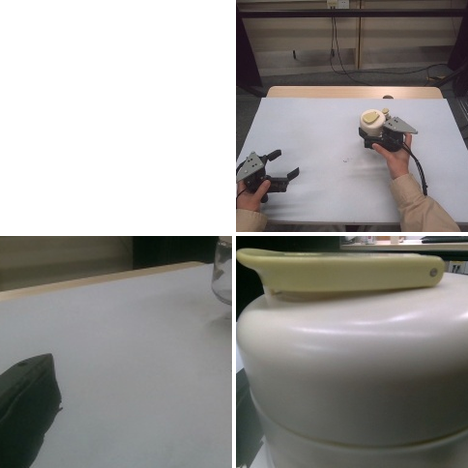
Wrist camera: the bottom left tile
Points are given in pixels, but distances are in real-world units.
Checking: how far is point (182, 462) from point (75, 257)? Say it as you would aloud.
=> One hundred sixty-five centimetres
Checking: how far is point (149, 390) from point (198, 435)? Say it as you would aloud.
=> Six centimetres
Checking: how far is point (152, 349) from point (11, 379)? Say it as you would aloud.
=> Twenty-two centimetres
If you measured from the camera, how much farther would point (152, 349) be than point (198, 435)? Say it as you would aloud.
=> Ten centimetres
If I'm looking through this camera, how far away is point (182, 462)? Say it as you would aloud.
=> Seventeen centimetres
How far is point (149, 390) from me, looking through this camera? Say it as you would aloud.
=> Twenty-three centimetres
Of point (207, 344) and point (75, 257), which is a longer way from the camera?
=> Point (75, 257)
